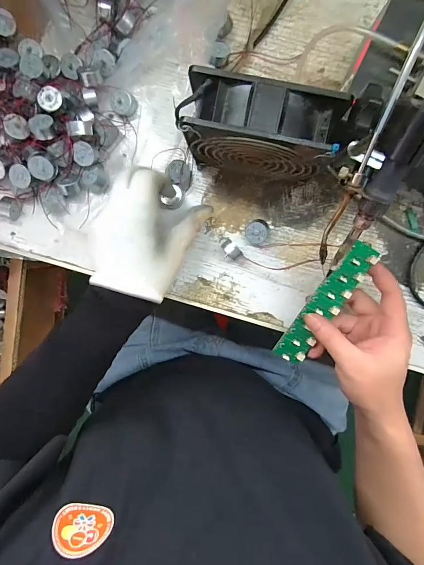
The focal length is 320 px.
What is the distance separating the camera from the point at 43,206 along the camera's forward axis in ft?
1.122

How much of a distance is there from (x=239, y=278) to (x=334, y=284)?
0.334 ft

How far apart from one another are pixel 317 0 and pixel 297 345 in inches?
13.89

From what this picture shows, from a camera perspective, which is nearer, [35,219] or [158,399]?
[35,219]

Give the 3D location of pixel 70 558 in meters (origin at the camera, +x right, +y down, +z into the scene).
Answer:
(-0.087, 0.169, 0.194)

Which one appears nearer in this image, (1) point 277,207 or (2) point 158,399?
(1) point 277,207

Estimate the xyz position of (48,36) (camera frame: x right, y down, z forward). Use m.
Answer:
(-0.171, -0.258, 0.332)

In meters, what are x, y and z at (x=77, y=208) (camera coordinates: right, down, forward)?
(-0.151, -0.083, 0.354)

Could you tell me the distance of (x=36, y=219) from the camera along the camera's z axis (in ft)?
1.147

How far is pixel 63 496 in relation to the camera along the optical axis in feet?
0.770

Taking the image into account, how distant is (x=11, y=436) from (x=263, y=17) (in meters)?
0.478

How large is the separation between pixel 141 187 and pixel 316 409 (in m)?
0.407

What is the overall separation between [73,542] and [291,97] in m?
0.335

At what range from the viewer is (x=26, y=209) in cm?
35.1

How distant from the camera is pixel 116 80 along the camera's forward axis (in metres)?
0.329

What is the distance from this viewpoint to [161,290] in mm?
304

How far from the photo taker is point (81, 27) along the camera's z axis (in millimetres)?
327

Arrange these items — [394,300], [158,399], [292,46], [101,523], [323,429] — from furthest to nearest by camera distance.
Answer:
[323,429], [158,399], [292,46], [394,300], [101,523]

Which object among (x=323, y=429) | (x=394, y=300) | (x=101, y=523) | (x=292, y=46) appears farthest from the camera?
(x=323, y=429)

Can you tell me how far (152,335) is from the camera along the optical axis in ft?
1.648

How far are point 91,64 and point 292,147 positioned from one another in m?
0.231

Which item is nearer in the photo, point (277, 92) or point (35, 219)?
point (277, 92)

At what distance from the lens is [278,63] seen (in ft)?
1.091
